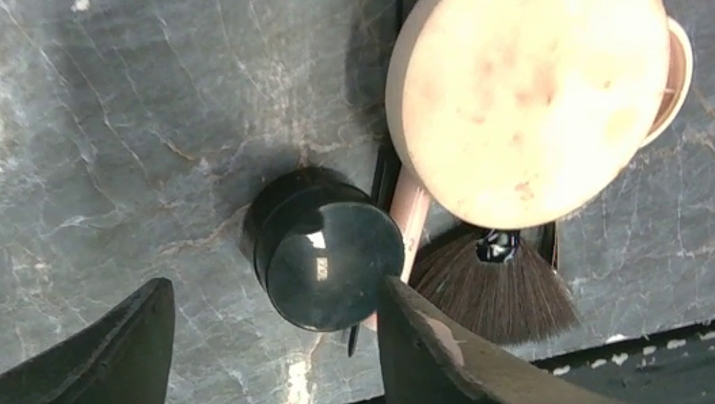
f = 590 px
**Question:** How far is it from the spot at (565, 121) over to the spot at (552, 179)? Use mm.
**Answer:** Roughly 19 mm in a straight line.

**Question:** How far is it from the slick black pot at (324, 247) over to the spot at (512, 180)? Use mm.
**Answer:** Roughly 65 mm in a straight line.

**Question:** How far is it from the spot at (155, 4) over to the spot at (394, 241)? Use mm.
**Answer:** Roughly 99 mm in a straight line.

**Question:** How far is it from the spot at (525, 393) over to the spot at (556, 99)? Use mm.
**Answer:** Roughly 129 mm in a straight line.

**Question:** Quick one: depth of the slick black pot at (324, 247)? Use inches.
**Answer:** Roughly 6.8 in from the viewpoint.

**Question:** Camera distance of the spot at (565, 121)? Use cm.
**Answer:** Somewhere near 19.3 cm.

